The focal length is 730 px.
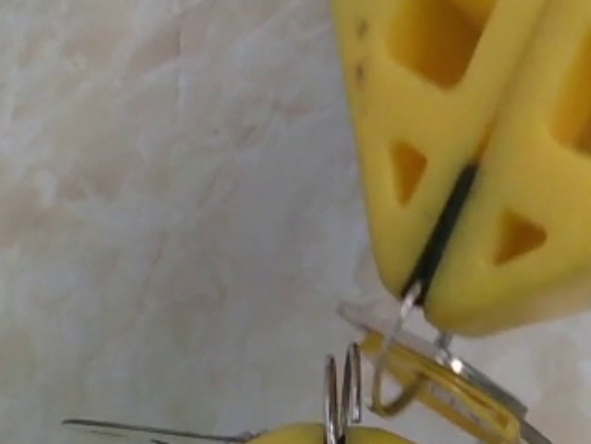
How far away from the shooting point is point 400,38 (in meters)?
0.073

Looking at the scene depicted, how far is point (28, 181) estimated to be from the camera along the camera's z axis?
422mm

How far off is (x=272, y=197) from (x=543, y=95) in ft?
0.978

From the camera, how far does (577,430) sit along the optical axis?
0.890 feet

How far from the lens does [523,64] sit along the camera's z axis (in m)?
0.063

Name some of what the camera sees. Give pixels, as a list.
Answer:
- yellow tag [428,381]
- thin metal ring [333,402]

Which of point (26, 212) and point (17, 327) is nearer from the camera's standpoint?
point (17, 327)

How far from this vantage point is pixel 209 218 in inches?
14.46

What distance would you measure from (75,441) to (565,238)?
32.9 centimetres

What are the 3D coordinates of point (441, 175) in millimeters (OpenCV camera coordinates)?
(14, -4, 70)

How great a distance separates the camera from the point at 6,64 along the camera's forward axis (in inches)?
18.38

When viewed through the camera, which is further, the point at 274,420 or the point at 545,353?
the point at 274,420

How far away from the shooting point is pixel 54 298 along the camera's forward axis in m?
0.384

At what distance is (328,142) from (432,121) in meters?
0.289

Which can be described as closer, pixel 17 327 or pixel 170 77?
pixel 17 327

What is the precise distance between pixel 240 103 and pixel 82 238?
0.110 m

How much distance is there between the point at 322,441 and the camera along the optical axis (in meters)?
0.087

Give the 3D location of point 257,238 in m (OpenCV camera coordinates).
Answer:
(-0.018, 0.008, 0.352)
